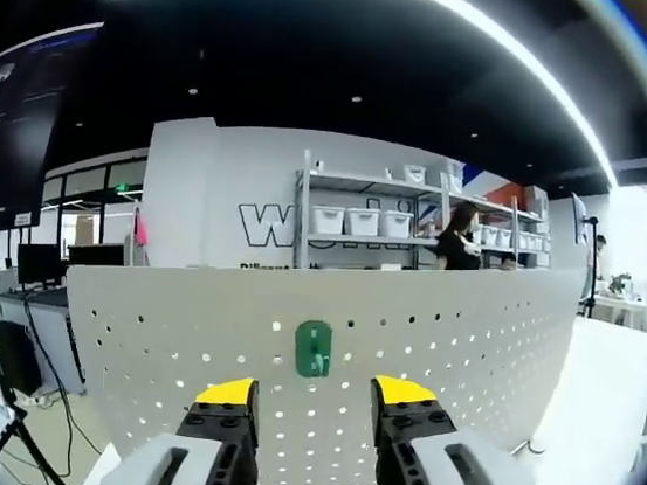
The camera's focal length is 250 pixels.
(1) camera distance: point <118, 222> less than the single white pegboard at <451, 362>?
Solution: no
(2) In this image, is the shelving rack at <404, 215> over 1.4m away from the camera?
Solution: yes
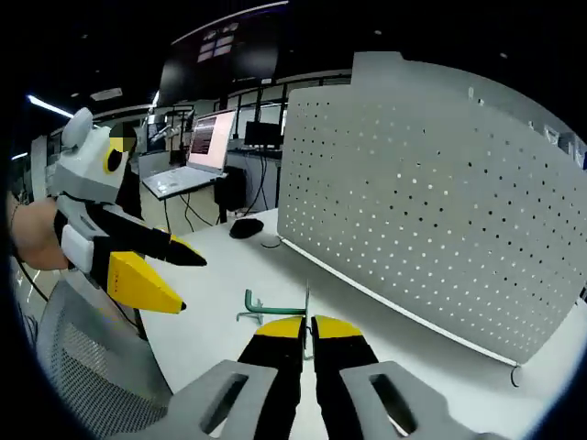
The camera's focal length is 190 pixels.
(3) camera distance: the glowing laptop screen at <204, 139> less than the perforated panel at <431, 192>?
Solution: no
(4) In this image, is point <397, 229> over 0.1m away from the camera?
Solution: yes
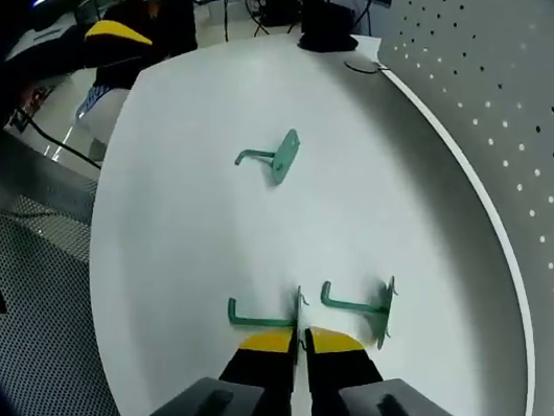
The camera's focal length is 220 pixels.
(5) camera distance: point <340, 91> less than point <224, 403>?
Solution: no
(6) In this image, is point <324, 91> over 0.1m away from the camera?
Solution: yes
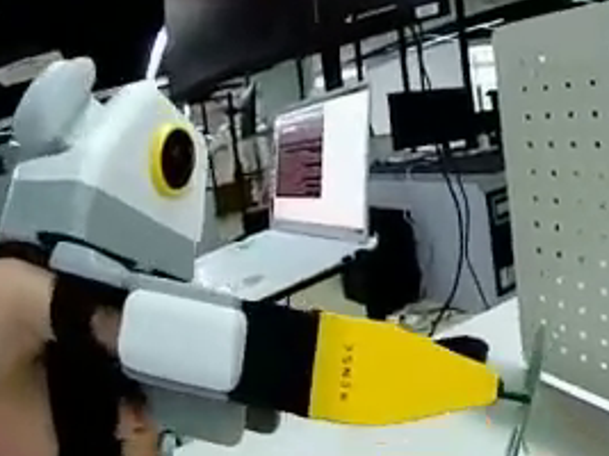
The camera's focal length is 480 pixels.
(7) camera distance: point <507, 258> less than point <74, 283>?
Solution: no
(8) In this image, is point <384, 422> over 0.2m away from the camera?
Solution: no
